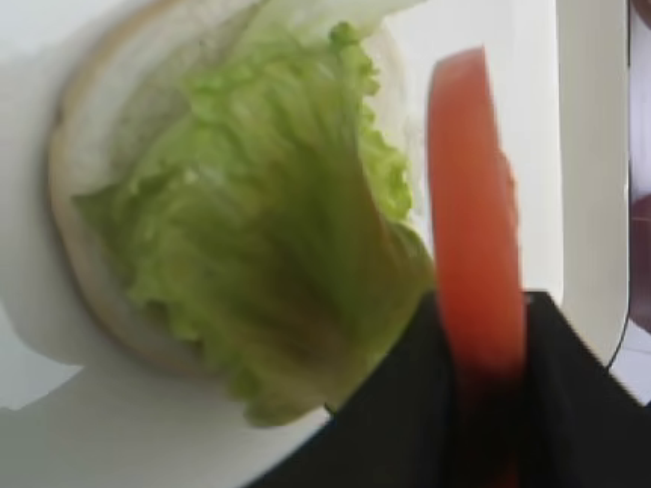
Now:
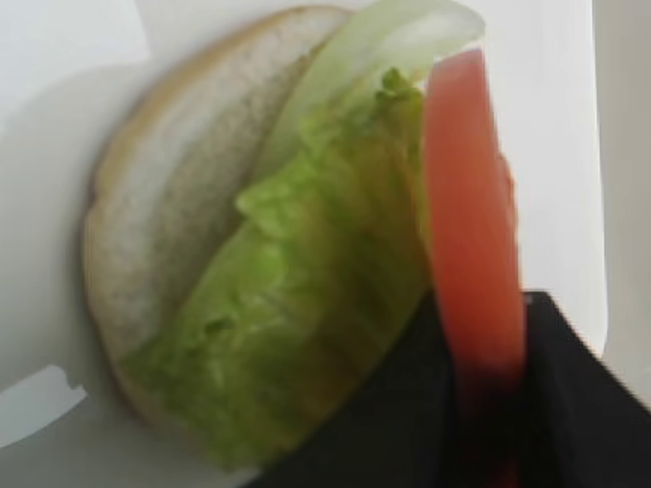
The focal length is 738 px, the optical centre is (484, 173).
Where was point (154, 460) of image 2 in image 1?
[110, 365]
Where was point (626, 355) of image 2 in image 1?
[584, 322]
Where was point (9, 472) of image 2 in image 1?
out of view
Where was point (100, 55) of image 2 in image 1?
out of view
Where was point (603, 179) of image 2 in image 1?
[562, 150]
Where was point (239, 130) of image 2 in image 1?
[193, 66]
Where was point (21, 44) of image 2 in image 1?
out of view
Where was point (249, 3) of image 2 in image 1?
out of view
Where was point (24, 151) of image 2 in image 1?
out of view
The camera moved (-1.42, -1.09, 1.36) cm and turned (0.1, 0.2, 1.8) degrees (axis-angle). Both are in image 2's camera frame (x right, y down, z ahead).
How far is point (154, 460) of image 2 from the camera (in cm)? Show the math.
Match in image 1: (110, 365)
Lens distortion: small
Without the rotation = (110, 365) rotated by (-0.1, -0.2, -1.8) degrees = (113, 378)
Parallax in y = 378 - 460 = -82 px
Pixels from centre = 378 - 173 = 205 px
Depth = (focal length * move down - pixels from centre * move ahead) / parallax = (738 * (-1.09) - 205 * 1.36) / (-82) = (-804.42 - 278.8) / (-82) = -1083.22 / (-82) = 13.2 cm
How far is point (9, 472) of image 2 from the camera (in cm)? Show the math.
Match in image 1: out of view, so can't triangulate
Depth ≈ 11.6 cm
